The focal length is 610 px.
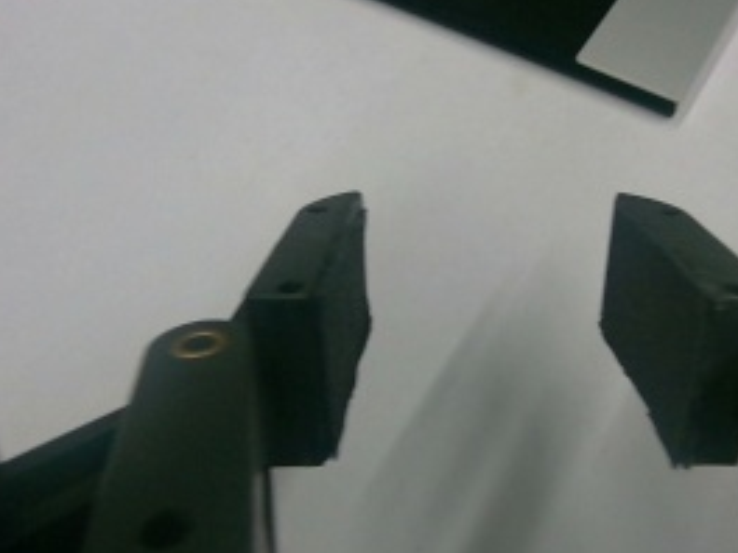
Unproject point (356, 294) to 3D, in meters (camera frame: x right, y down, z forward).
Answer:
(-0.002, 0.003, 0.095)

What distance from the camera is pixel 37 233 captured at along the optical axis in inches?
6.47

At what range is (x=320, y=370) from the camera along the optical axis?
0.075m

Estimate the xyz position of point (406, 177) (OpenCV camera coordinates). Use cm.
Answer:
(1.0, -2.5, 15.3)

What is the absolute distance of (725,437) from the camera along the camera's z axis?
7.5cm

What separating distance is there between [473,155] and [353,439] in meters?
0.076

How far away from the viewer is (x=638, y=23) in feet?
0.534

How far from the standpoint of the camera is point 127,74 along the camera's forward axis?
0.186m

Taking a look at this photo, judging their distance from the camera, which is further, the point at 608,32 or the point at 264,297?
the point at 608,32

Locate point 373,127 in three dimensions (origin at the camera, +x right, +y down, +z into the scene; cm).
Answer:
(0.2, -4.0, 16.2)

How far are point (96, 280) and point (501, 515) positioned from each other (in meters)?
0.108

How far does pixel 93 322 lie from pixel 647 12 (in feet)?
0.549

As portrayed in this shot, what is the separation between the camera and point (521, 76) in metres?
0.161

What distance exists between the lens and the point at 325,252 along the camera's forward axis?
8.3 centimetres

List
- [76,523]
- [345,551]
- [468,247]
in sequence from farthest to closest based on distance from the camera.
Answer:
[468,247]
[345,551]
[76,523]

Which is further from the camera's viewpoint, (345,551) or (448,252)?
(448,252)

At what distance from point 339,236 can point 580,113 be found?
95 millimetres

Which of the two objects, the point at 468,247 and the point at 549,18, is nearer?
the point at 468,247

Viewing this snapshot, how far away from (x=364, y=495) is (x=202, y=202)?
0.276ft

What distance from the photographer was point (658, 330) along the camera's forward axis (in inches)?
3.33

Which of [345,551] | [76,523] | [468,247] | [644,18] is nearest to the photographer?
[76,523]

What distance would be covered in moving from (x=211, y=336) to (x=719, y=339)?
63 millimetres

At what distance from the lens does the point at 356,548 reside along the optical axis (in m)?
0.115
